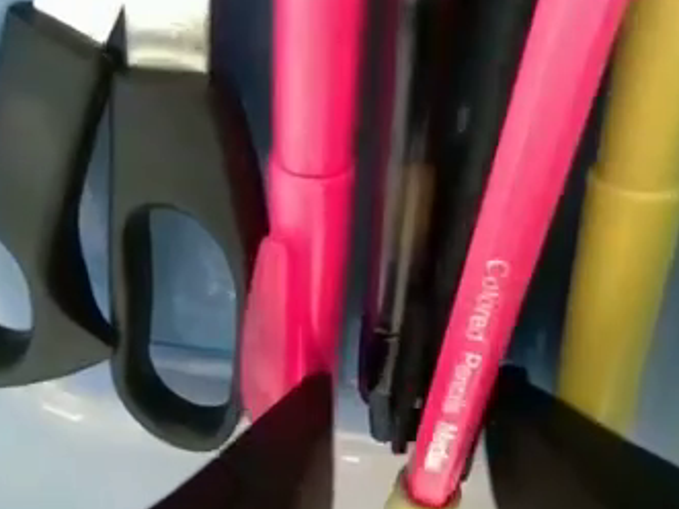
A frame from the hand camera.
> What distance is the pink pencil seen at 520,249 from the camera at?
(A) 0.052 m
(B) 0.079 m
(B)
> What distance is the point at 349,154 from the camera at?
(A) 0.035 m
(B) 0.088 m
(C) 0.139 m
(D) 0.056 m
(B)
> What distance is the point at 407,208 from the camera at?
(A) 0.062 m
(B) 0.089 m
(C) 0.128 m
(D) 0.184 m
(B)
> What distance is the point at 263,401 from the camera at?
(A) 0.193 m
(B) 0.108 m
(B)
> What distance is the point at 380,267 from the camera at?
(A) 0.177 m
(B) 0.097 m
(B)
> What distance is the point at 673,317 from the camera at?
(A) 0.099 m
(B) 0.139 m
(A)
